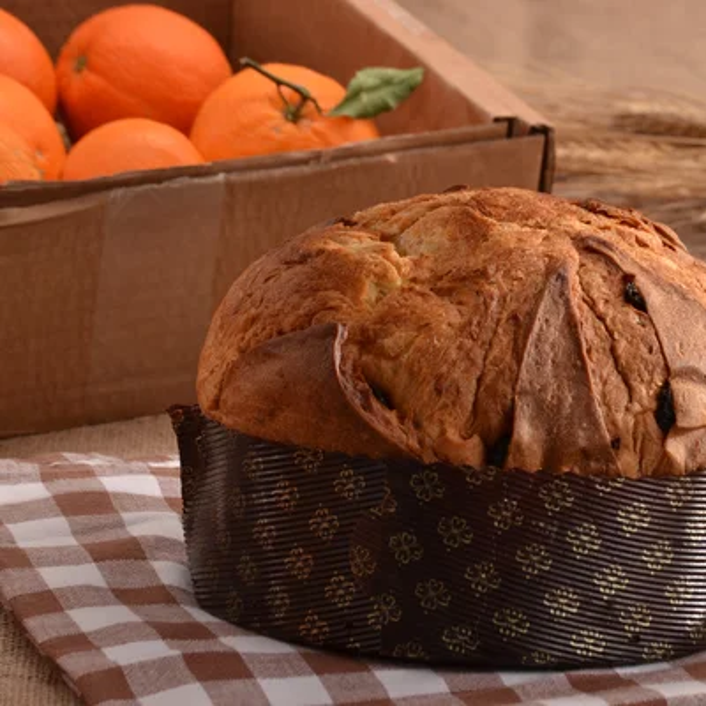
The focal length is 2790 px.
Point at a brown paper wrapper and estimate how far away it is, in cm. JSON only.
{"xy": [477, 551], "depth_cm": 90.6}
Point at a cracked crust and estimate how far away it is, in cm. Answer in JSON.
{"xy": [495, 343], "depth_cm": 91.4}
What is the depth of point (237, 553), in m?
0.943
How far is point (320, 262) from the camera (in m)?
0.947
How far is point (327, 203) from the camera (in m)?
1.193
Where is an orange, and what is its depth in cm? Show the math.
Location: (274, 115)
Opposite edges: (195, 120), (373, 122)
Span in pixels = sqrt((373 - 195)^2 + (122 - 120)^2) = 178 px
Actual span: about 7.9 cm
Distance from the camera = focal length * actual span / span in pixels = 2790 * 7.9 / 178 = 123.8 cm
